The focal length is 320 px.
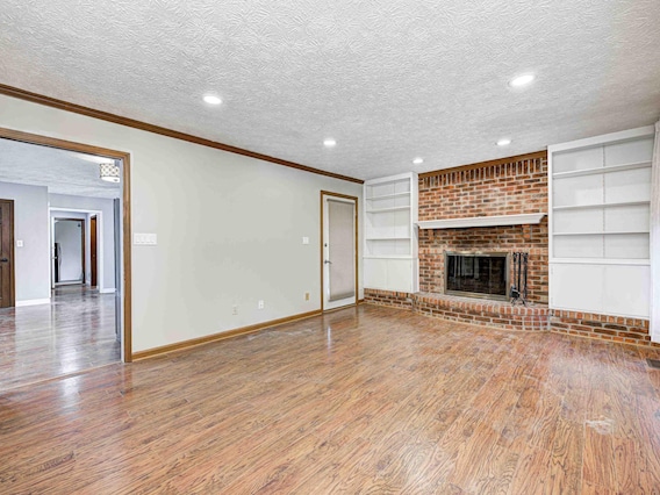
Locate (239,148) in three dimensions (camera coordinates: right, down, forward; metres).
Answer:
(-1.18, -1.30, 4.23)

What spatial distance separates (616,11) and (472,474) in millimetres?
2632

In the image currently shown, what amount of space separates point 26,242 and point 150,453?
23.3 ft

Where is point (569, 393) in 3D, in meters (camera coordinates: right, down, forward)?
(1.89, 1.15, 2.58)

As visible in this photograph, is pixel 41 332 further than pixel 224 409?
Yes

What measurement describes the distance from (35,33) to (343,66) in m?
1.91

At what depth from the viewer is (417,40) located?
2.03 m

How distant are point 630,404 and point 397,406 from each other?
1689 mm

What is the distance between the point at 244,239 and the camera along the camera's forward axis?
435cm

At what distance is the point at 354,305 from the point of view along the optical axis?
244 inches

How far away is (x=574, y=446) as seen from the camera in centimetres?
190

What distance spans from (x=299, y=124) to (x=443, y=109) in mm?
1448

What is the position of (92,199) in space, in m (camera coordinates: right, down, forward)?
(-6.00, -1.22, 8.07)

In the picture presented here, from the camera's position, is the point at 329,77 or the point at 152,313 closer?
the point at 329,77

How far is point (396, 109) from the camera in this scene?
3092 mm

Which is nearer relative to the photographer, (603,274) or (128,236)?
(128,236)

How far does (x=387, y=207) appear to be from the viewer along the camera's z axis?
245 inches

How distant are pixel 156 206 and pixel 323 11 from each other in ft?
8.70

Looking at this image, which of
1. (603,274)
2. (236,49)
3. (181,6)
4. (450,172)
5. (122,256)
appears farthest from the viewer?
(450,172)

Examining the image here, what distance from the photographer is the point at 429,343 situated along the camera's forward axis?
12.7 ft

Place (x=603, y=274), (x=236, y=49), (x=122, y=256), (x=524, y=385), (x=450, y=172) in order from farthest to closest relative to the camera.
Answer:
1. (x=450, y=172)
2. (x=603, y=274)
3. (x=122, y=256)
4. (x=524, y=385)
5. (x=236, y=49)

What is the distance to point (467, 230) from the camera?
5339 mm

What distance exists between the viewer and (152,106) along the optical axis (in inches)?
116
